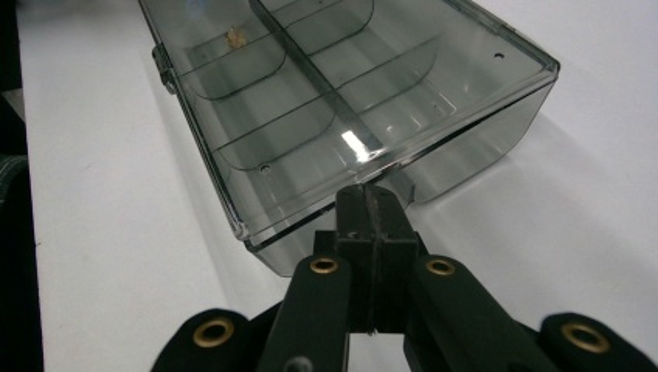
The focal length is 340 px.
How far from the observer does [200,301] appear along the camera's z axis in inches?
5.59

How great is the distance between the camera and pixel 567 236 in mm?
134

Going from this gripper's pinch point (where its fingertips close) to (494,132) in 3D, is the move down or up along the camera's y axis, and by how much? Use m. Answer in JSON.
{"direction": "up", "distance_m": 0.027}

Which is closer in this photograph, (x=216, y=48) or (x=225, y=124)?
(x=225, y=124)

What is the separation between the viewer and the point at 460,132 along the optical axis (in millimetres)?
111

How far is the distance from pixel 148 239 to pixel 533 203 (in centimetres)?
17.6

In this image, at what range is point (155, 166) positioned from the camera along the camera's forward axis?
0.184 meters

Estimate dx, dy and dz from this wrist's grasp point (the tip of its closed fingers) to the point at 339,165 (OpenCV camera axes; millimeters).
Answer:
(-4, -17, 52)

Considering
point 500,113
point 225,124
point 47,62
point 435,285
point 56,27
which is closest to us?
point 435,285

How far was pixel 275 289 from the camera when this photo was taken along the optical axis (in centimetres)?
14.0

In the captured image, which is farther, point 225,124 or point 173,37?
point 173,37

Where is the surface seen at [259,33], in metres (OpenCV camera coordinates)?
(-0.046, -0.102, 0.225)

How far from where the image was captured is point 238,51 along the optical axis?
182 mm

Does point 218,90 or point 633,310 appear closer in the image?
point 633,310

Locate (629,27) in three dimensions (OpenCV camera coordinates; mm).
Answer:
(166, -88, 186)

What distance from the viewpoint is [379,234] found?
7.4 cm

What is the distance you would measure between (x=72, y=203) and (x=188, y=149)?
0.221 feet

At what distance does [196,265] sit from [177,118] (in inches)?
3.78

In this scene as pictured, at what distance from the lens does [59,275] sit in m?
0.159

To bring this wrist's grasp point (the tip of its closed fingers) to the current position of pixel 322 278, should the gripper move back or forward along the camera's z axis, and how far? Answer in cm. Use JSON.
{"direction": "back", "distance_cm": 4.6}

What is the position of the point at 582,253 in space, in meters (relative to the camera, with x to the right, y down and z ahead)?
(0.099, 0.026, 0.130)

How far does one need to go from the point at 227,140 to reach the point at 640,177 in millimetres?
192

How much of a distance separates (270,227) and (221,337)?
0.050 metres

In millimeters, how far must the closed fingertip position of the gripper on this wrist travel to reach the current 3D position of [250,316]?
65

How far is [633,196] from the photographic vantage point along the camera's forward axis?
0.139 meters

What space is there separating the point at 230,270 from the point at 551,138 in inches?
6.28

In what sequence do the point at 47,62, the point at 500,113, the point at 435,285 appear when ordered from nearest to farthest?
the point at 435,285 → the point at 500,113 → the point at 47,62
